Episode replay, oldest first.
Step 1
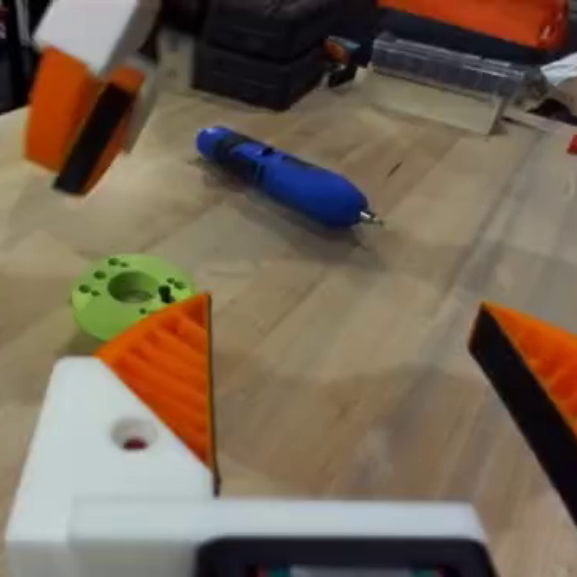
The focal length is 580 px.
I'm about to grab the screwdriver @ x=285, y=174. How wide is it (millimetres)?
The screwdriver @ x=285, y=174 is approximately 46 millimeters in width.
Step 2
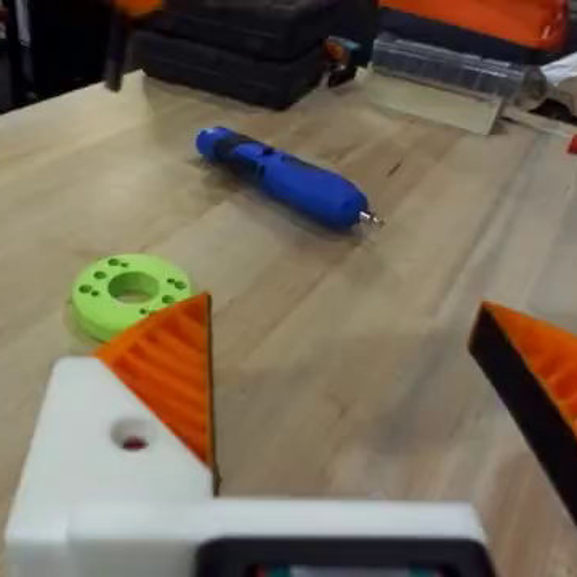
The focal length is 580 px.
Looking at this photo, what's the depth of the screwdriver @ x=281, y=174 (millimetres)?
The depth of the screwdriver @ x=281, y=174 is 564 millimeters.
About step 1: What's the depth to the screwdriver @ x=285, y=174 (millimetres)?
The screwdriver @ x=285, y=174 has a depth from the camera of 562 millimeters.
